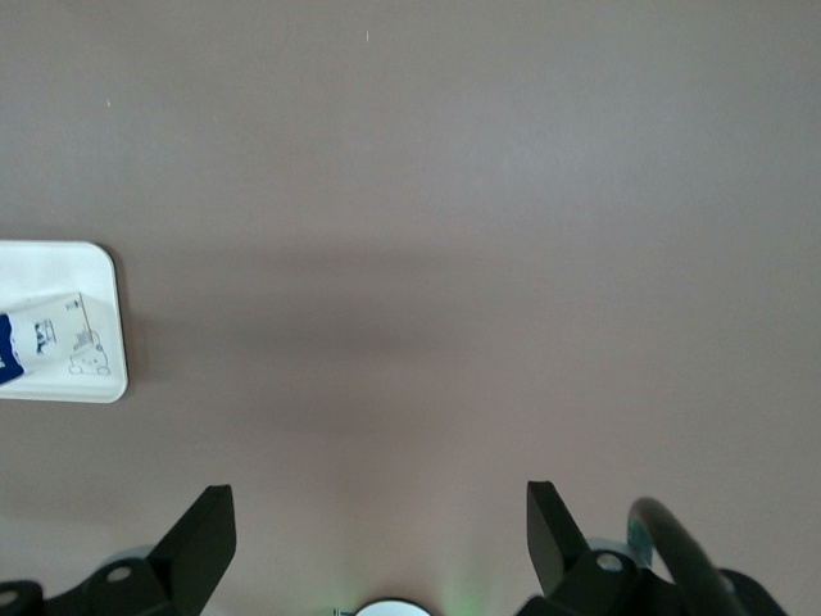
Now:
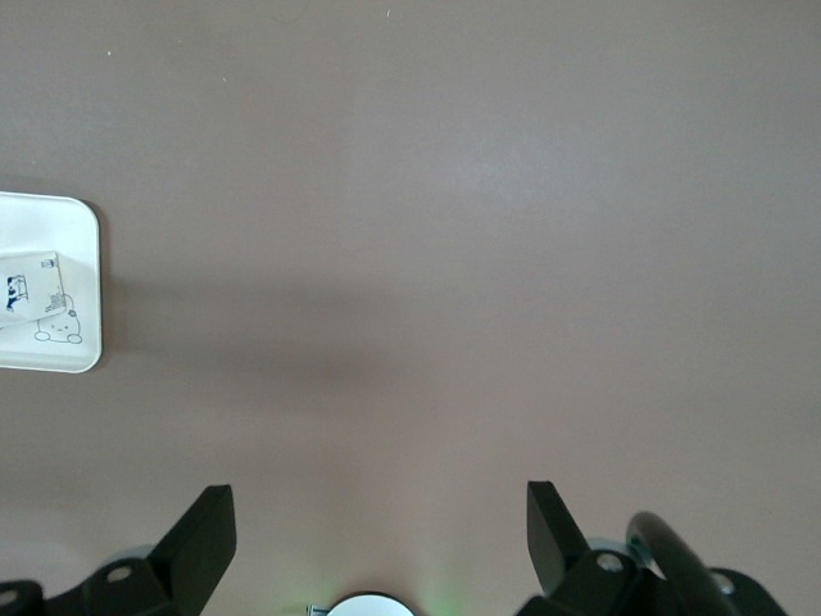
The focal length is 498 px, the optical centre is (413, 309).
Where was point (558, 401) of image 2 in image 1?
[567, 411]
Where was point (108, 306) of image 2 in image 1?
[129, 339]
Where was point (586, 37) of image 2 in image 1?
[573, 41]
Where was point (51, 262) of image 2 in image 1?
[76, 303]
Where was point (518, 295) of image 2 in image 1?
[519, 309]
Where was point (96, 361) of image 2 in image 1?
[124, 390]
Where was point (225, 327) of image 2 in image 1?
[236, 354]
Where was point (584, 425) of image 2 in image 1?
[595, 435]
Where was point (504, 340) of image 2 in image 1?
[508, 354]
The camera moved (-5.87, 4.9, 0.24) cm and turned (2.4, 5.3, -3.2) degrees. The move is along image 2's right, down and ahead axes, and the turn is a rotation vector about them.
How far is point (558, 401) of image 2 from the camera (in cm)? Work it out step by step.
Same point in image 1: (567, 411)
Lens distortion: small
Without the rotation = (567, 411) rotated by (-2.4, -5.3, 3.2) degrees = (513, 437)
Parallax in x = 513 - 558 = -45 px
Pixels from centre = 513 - 413 = 100 px
Depth = (focal length * move right - pixels from centre * move ahead) / parallax = (498 * (-5.87) - 100 * 0.24) / (-45) = (-2923.26 - 24) / (-45) = -2947.26 / (-45) = 65.5 cm
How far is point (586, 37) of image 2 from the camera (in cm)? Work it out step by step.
Same point in image 1: (573, 41)
Lens distortion: small
Without the rotation = (573, 41) rotated by (-2.4, -5.3, 3.2) degrees = (534, 81)
Parallax in x = 534 - 586 = -52 px
Pixels from centre = 534 - 413 = 121 px
Depth = (focal length * move right - pixels from centre * move ahead) / parallax = (498 * (-5.87) - 121 * 0.24) / (-52) = (-2923.26 - 29.04) / (-52) = -2952.3 / (-52) = 56.8 cm
